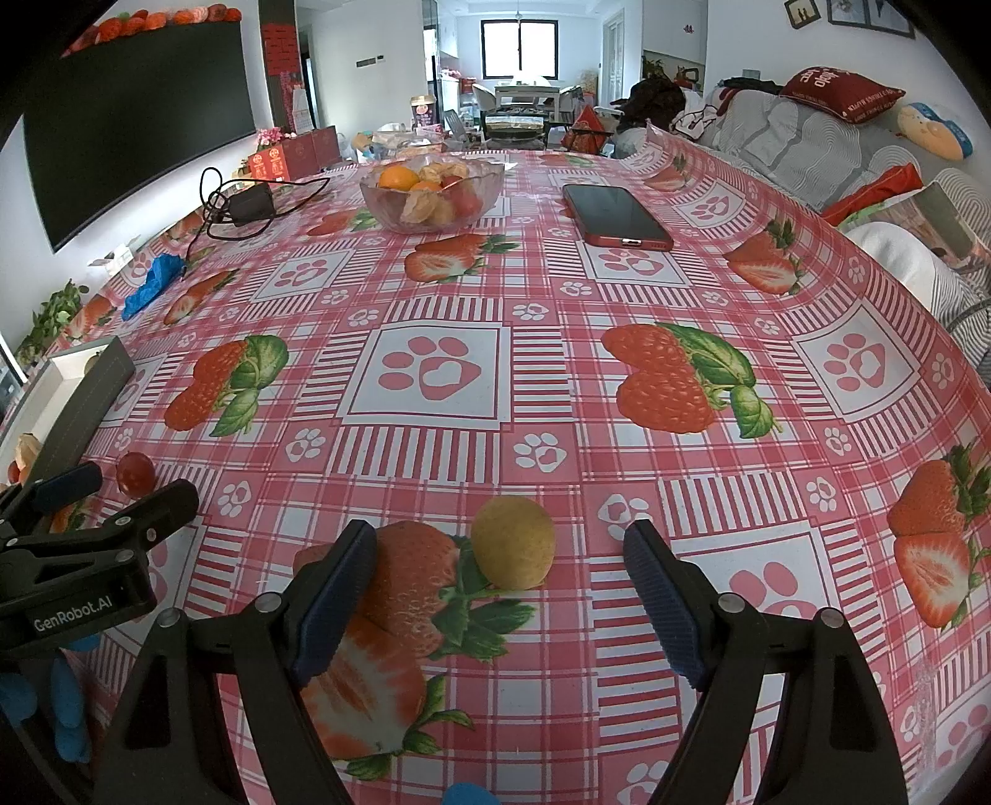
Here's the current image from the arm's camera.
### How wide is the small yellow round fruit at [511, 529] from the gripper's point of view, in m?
0.024 m

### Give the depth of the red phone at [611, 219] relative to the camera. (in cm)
28.3 cm

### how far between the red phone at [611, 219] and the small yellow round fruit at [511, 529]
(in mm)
286 mm

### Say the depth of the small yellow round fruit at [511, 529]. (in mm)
104 mm

